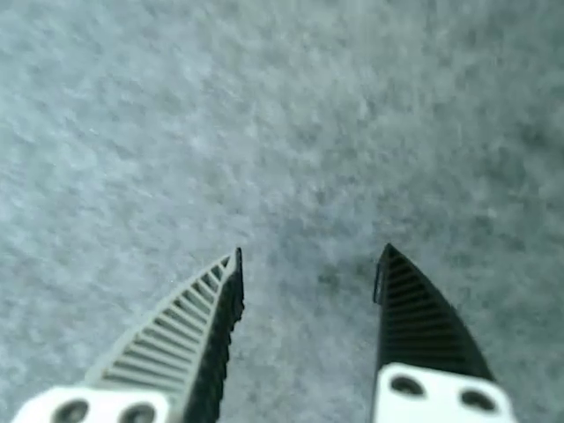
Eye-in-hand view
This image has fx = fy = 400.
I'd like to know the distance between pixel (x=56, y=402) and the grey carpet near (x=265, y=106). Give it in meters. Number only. 0.09
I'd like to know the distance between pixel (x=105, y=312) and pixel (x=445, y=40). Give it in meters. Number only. 0.13
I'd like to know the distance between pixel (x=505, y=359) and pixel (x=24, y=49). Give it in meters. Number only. 0.18
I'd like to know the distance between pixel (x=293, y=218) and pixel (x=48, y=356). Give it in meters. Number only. 0.10
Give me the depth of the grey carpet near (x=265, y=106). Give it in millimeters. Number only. 120
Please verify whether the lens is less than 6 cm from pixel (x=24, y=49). no
